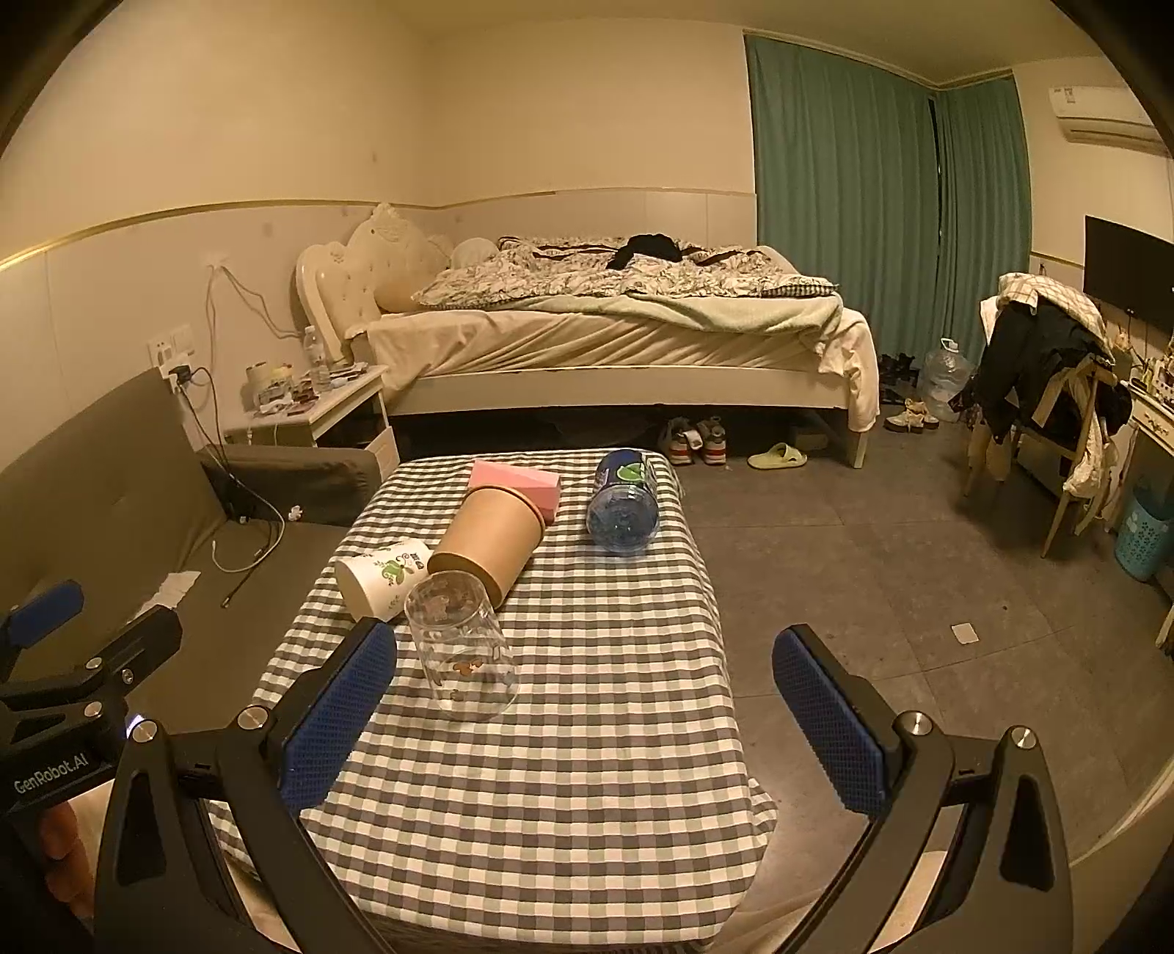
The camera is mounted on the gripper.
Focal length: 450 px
If this photo were flipped top to bottom, would the white paper cup at (376,581) appear to the right or left of the blue bottle at (621,511)? -> left
To widen the gap between the white paper cup at (376,581) and the blue bottle at (621,511) by moving only the blue bottle at (621,511), should it be shoved right or left in the image? -> right
